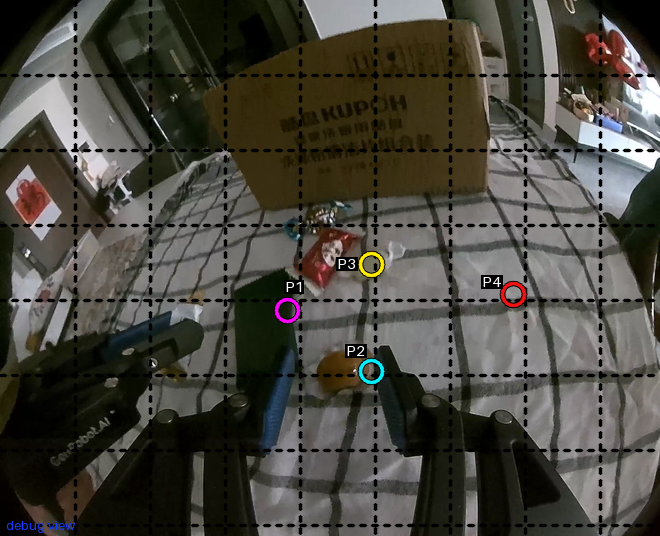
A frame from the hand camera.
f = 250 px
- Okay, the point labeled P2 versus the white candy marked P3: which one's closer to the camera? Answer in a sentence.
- The point labeled P2 is in front.
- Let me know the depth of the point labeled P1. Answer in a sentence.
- It's roughly 173 mm from the lens.
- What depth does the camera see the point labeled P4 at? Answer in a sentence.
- The depth is 134 mm.
